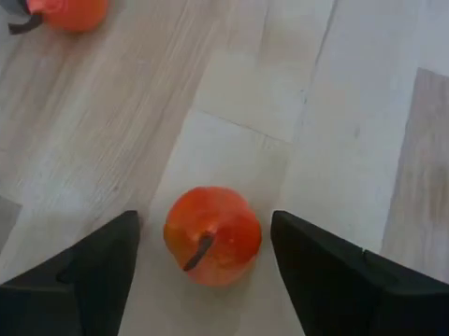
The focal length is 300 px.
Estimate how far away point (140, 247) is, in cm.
10.9
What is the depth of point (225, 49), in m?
0.129
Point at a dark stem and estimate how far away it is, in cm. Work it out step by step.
Location: (204, 248)
Endpoints: (186, 271), (211, 232)
Size in pixels = √((211 - 186)² + (271 - 232)²) = 46 px
True size ≈ 1.3 cm
Distance = focal length · true size / size in pixels = 300 · 1.3 / 46 = 8.5 cm
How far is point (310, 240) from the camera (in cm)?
8.1
